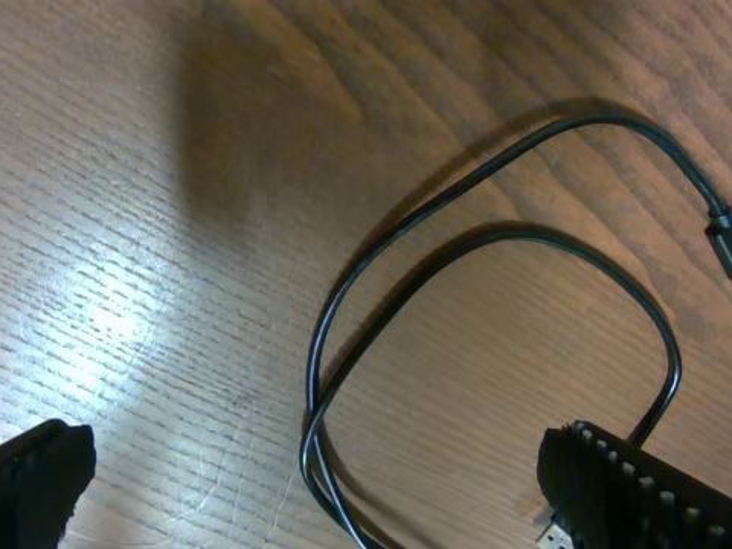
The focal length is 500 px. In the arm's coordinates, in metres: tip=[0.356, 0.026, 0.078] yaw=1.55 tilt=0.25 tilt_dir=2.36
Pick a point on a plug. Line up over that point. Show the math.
Plug: at (731, 231)
Where the gripper would land: (274, 301)
Gap right in the image ≈ 0.181 m
Gap up in the image ≈ 0.024 m
Image right, in the arm's axes = (cos(yaw), sin(yaw)) = (cos(1.55), sin(1.55)) = (0.021, 1.000)
Image up, in the arm's axes = (-sin(yaw), cos(yaw)) = (-1.000, 0.021)
Move = gap right × image right + gap up × image up = 0.181 × (0.021, 1.000) + 0.024 × (-1.000, 0.021) = (-0.020, 0.182) m
Target = tip + move = (0.356, 0.026) + (-0.020, 0.182) = (0.336, 0.208) m
Length of the move = √((-0.020)² + 0.182²) = 0.183 m
Lined up before moving (within 0.02 m)? 0.183 ≥ 0.02, so no
